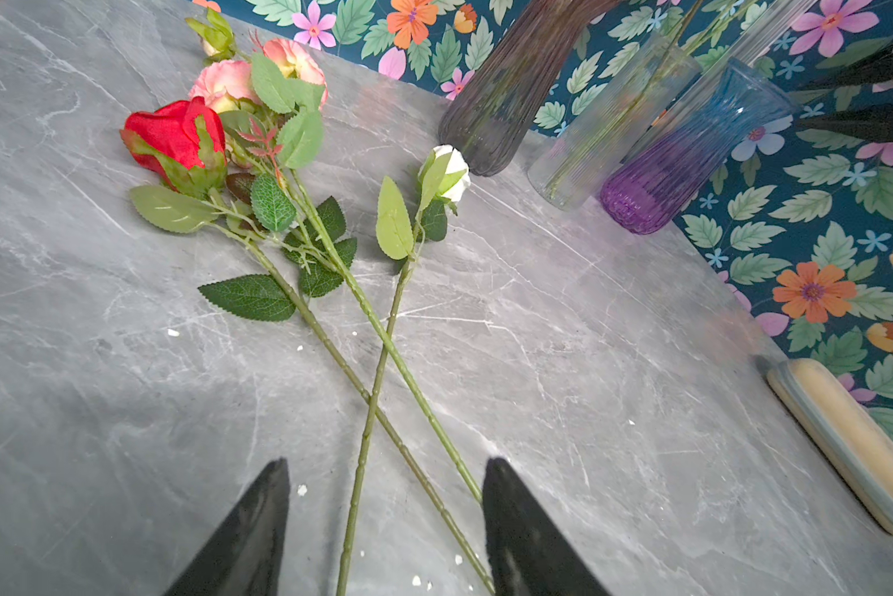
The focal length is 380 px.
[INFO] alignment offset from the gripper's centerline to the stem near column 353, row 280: left 2.1 cm / down 2.9 cm
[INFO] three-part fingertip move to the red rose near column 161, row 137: left 14.0 cm / up 4.8 cm / forward 18.7 cm
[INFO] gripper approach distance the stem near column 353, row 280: 15.1 cm
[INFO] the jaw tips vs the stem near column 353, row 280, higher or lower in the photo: lower
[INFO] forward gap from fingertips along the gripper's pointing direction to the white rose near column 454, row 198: 30.9 cm
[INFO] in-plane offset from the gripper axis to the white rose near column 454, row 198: right 7.0 cm / down 2.7 cm
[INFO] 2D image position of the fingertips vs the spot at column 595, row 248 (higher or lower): lower
